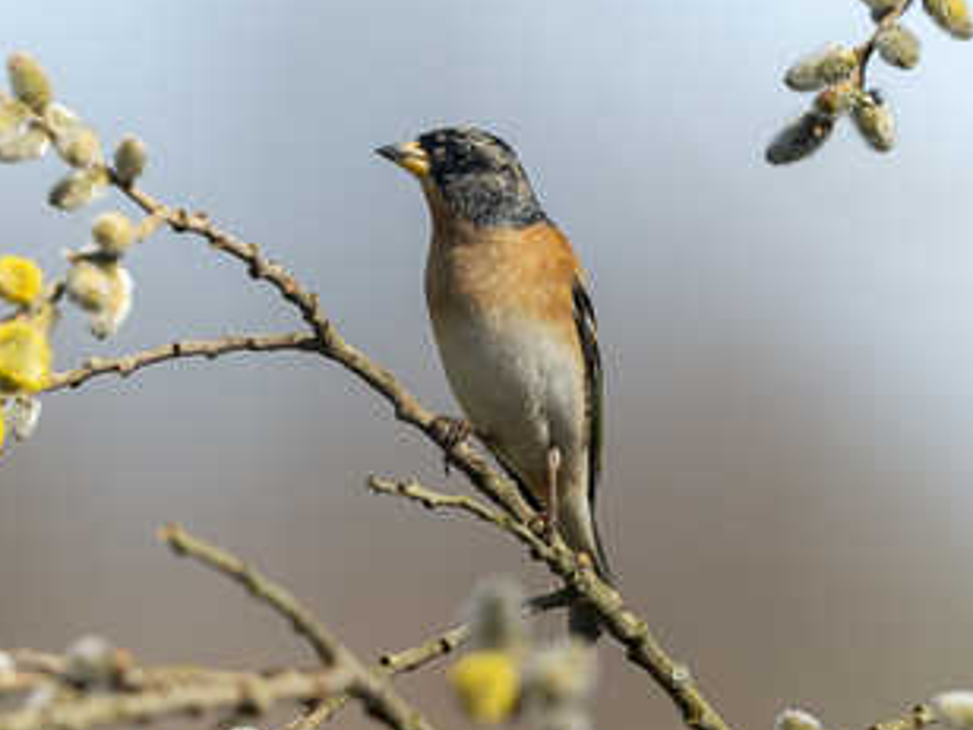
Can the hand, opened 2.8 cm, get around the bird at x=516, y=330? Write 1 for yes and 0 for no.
0
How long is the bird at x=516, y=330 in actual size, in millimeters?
Best guess, 140 mm.
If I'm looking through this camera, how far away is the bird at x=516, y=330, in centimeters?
It's about 57.8 cm away.
